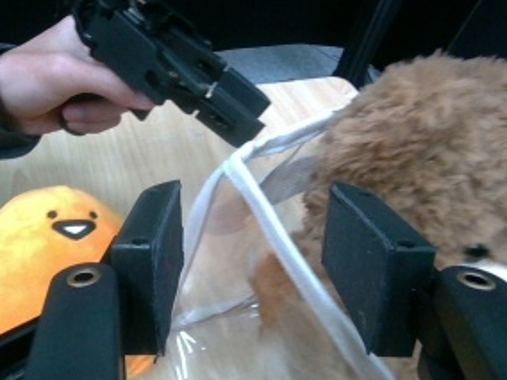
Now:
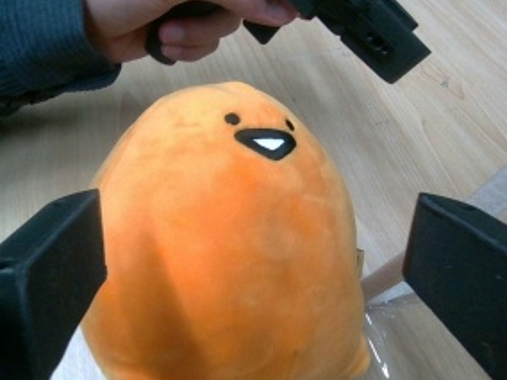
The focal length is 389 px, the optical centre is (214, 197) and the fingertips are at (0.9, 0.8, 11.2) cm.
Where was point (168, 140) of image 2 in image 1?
[9, 229]
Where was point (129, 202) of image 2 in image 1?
out of view
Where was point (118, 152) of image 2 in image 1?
out of view
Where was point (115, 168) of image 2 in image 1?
out of view
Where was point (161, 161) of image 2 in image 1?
[2, 244]
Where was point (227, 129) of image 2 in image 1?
[47, 221]
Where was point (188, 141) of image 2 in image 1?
[21, 230]
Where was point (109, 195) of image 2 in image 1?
out of view
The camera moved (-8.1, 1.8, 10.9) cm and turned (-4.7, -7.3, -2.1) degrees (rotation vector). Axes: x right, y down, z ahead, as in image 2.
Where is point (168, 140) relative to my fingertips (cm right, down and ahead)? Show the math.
In image 1: (9, 229)
Lens distortion: small
With the camera's turn undone = (9, 229) rotated by (4.7, 7.3, 2.1) degrees = (69, 190)
Parallax in x = 69 - 168 = -99 px
Pixels from centre = 69 - 214 = -145 px
Depth = (focal length * move right - pixels from centre * move ahead) / parallax = (389 * (-8.1) - (-145) * 10.9) / (-99) = (-3150.9 - (-1580.5)) / (-99) = -1570.4 / (-99) = 15.9 cm
Right of the camera = (x - centre x) * depth / focal length = (168 - 214) * 15.9 / 389 = -1.9 cm
Down from the camera = (y - centre y) * depth / focal length = (140 - 197) * 15.9 / 389 = -2.3 cm
Offset = (right, down, depth) - fingertips = (-1.9, -2.3, 15.9) - (0.9, 0.8, 11.2) = (-2.8, -3.1, 4.7) cm
Between the fingers? no
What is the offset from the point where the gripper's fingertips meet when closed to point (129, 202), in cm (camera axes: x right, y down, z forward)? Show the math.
In image 1: out of view, so can't triangulate
Depth ~ 13.9 cm
Right of the camera = (x - centre x) * depth / focal length = (129 - 214) * 13.9 / 389 = -3.0 cm
Down from the camera = (y - centre y) * depth / focal length = (202 - 197) * 13.9 / 389 = 0.2 cm
Offset = (right, down, depth) - fingertips = (-3.0, 0.2, 13.9) - (0.9, 0.8, 11.2) = (-3.9, -0.6, 2.7) cm
Between the fingers? no
